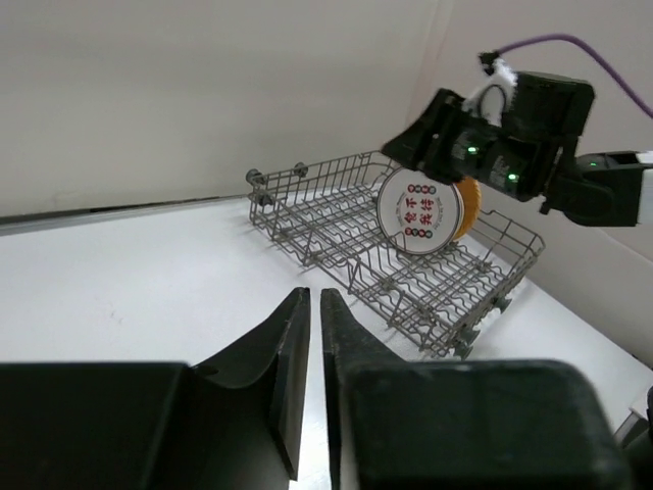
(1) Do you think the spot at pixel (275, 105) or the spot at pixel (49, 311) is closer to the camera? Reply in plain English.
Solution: Looks like the spot at pixel (49, 311).
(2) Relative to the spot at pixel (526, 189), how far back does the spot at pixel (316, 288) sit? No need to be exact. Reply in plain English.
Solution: The spot at pixel (316, 288) sits 0.26 meters further back.
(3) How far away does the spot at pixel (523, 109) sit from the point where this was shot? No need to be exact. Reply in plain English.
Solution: The spot at pixel (523, 109) sits about 0.38 meters away.
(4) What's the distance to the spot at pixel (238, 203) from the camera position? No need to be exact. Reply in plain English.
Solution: Maybe 0.81 meters.
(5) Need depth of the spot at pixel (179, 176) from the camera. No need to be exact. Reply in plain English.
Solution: The depth is 0.76 meters.
